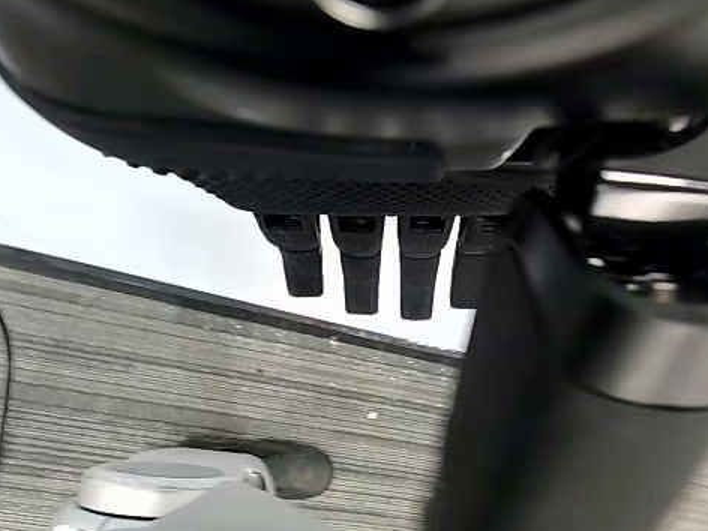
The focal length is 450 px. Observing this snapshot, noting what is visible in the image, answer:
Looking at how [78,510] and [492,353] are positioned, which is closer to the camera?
[492,353]

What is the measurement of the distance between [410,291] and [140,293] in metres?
0.457

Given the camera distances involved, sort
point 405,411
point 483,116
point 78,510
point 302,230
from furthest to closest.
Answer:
point 405,411 > point 78,510 > point 302,230 > point 483,116

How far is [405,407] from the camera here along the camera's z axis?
56.1cm

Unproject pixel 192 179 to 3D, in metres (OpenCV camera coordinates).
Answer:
(-0.028, -0.015, 0.085)

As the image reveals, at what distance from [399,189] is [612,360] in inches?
1.81

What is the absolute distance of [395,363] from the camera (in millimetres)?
567

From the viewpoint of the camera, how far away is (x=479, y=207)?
3.10 inches

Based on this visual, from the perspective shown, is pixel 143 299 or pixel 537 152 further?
pixel 143 299

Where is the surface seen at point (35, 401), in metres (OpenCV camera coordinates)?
(-0.333, 0.144, 0.509)

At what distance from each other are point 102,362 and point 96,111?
0.538 meters

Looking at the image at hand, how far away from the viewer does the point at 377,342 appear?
577 mm

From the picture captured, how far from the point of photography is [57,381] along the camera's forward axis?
1.688 ft

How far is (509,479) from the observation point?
0.188 ft

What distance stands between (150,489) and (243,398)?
16.9cm

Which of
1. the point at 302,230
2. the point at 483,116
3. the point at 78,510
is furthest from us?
the point at 78,510

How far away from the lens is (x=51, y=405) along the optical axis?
50.9 centimetres

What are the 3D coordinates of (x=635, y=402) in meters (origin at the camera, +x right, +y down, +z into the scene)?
(0.031, 0.015, 0.047)

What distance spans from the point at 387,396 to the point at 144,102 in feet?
1.767

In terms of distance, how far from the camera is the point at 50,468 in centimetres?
49.9

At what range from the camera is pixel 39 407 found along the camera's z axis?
508 mm

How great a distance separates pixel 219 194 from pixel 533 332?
0.212 feet

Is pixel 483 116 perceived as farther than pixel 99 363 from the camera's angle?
No
